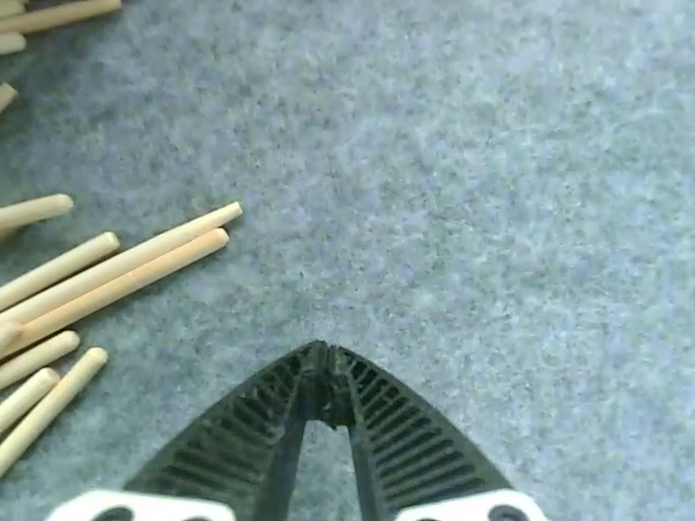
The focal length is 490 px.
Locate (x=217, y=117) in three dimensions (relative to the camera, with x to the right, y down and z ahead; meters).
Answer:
(-0.044, -0.044, 0.151)

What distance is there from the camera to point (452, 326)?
0.139 m

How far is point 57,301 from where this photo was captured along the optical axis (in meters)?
0.134

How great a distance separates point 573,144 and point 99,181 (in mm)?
143

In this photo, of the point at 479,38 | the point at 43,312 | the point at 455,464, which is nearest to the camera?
the point at 455,464

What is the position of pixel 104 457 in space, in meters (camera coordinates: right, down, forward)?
(-0.069, 0.053, 0.133)

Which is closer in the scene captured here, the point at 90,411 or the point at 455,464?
the point at 455,464

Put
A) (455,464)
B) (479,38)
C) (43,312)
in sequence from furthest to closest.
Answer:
1. (479,38)
2. (43,312)
3. (455,464)

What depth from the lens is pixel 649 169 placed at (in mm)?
146

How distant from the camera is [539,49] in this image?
15.3 cm

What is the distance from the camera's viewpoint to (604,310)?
5.48 inches

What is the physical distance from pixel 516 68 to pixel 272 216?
88 mm

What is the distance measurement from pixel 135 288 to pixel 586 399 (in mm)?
129

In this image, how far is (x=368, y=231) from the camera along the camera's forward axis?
0.472 feet

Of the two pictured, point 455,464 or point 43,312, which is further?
point 43,312

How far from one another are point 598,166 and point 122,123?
145 mm

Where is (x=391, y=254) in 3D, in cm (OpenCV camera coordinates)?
(0.9, -0.2, 14.3)

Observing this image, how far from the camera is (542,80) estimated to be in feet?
0.496

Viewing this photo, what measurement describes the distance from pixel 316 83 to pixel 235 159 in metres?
0.035

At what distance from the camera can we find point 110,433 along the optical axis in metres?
0.134

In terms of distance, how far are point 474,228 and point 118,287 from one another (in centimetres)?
10.2

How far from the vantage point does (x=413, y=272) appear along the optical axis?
142 mm
